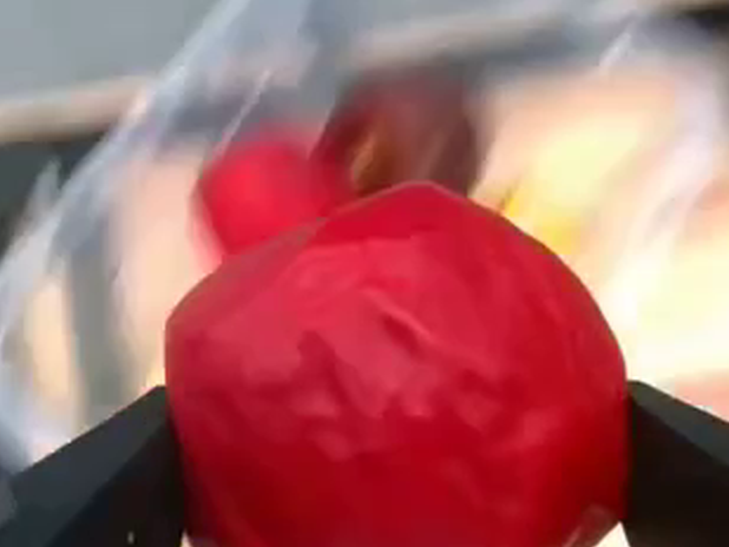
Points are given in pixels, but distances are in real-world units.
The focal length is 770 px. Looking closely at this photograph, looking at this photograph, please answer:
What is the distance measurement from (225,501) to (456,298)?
3.6 centimetres

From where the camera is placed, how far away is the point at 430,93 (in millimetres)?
356

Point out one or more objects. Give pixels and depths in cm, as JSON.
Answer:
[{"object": "red fruit", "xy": [395, 420], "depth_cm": 8.2}]

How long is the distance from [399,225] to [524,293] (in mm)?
17

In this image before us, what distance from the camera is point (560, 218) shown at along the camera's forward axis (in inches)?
17.42

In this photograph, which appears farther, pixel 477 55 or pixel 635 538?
pixel 477 55

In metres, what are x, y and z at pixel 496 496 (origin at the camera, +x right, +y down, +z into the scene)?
(0.014, 0.024, 0.083)

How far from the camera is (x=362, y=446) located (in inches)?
3.23

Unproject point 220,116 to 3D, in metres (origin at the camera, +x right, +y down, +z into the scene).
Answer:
(-0.087, -0.095, 0.459)

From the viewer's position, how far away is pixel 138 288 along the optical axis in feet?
1.387

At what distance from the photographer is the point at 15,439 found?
1.280ft

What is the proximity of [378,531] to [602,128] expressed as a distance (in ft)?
1.381

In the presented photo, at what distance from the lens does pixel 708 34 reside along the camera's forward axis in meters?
0.484

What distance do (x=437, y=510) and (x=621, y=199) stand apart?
1.302 feet

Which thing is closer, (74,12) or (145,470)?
(145,470)

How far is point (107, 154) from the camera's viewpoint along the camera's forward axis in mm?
448

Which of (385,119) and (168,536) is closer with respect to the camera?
(168,536)

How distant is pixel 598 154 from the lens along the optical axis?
0.457 m
